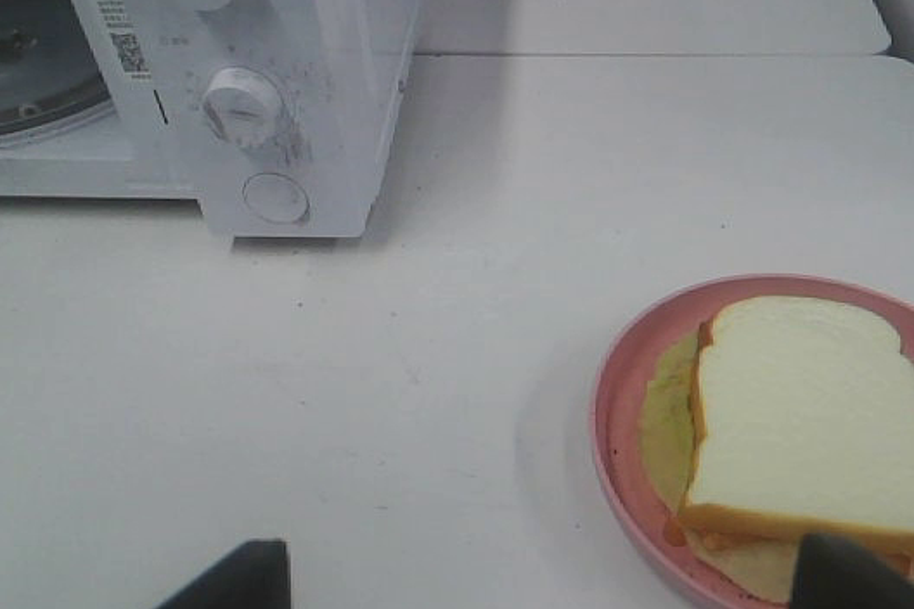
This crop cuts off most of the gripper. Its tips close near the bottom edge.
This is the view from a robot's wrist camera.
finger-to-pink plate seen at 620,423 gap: 12.2 inches
